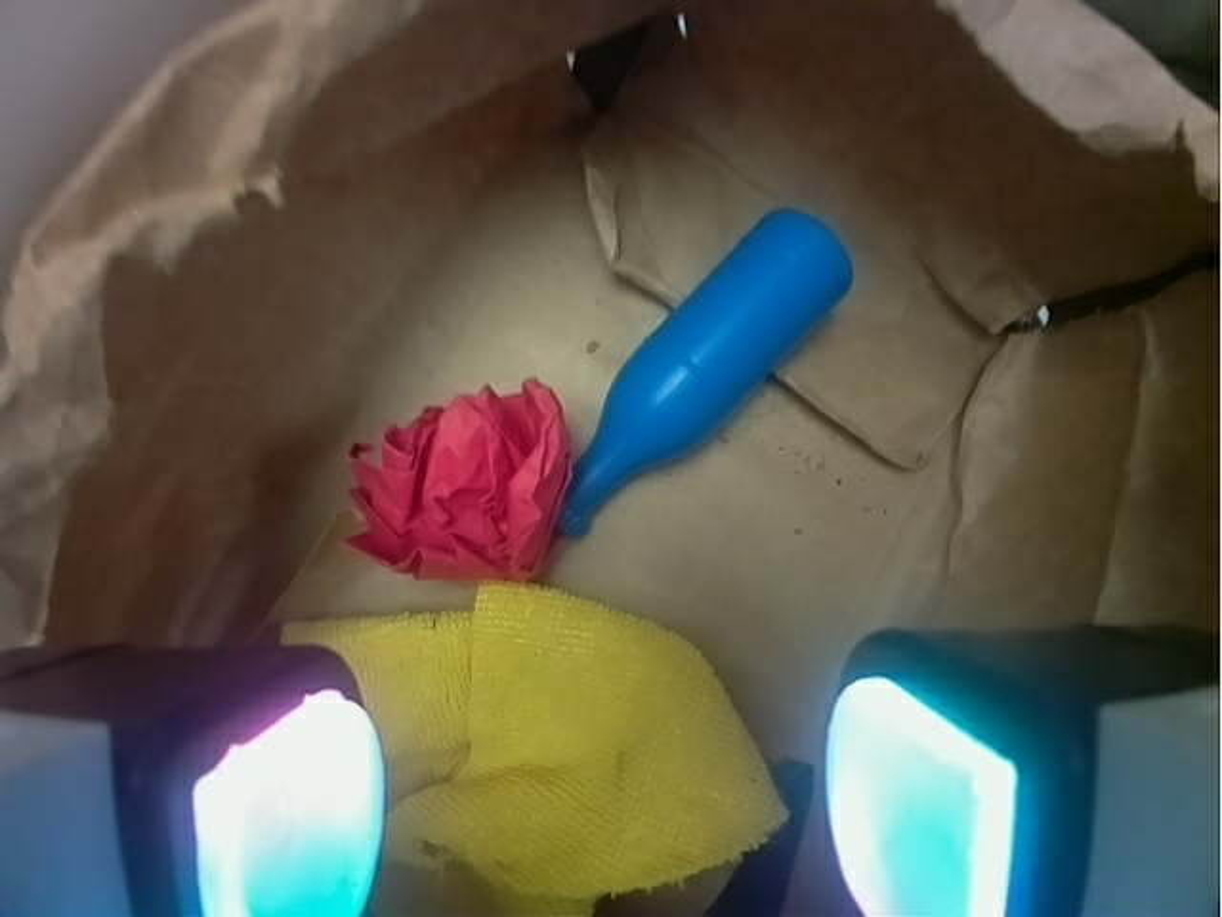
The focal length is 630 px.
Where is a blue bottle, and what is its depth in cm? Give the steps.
Pixel: (787, 276)
Edge pixels: (649, 337), (732, 415)
Size in the image = √((732 - 649)² + (415 - 337)²) = 114 px
Physical size ≈ 3.4 cm
Depth = focal length × physical size / size in the image = 630 × 3.4 / 114 = 18.8 cm
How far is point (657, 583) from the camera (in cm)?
19.5
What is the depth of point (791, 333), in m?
0.181
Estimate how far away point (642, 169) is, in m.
0.205
